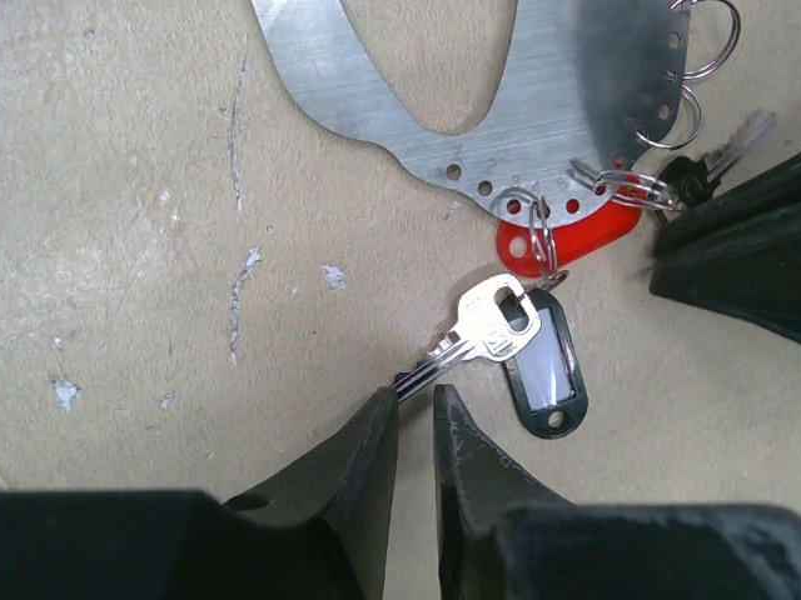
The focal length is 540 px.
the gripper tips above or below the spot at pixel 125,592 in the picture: Above
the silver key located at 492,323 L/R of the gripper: Right
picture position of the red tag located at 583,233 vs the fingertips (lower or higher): Higher
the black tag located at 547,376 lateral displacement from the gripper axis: Right by 3.9 centimetres
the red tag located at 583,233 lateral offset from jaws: Right by 4.8 centimetres
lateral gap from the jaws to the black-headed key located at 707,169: Right by 9.0 centimetres
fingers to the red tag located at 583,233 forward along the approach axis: 4.0 centimetres
